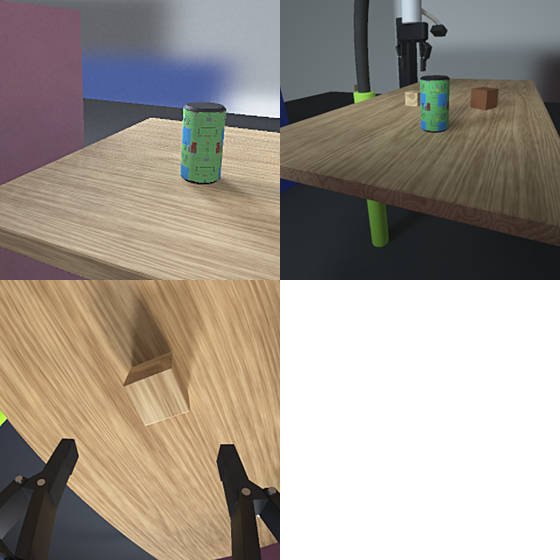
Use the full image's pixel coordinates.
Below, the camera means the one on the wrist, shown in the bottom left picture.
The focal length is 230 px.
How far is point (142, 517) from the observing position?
1.297 feet

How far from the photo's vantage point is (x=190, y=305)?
19.5cm

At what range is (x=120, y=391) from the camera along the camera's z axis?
257mm

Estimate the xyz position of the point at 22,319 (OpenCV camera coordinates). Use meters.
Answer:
(-0.135, -0.112, 0.220)

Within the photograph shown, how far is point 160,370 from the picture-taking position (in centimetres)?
19.0

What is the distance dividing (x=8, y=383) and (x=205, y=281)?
0.865 feet

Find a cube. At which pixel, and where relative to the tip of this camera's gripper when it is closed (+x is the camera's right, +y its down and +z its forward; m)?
[157, 389], offset (0.011, -0.047, 0.053)

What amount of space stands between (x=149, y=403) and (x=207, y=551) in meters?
0.44

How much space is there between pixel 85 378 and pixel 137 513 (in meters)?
0.26

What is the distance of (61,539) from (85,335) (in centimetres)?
267.1

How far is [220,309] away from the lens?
192 mm

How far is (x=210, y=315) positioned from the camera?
19.7 cm

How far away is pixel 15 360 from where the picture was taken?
250 mm

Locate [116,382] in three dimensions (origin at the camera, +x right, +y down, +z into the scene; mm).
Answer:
(-26, -42, 251)

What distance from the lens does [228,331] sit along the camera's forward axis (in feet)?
0.67
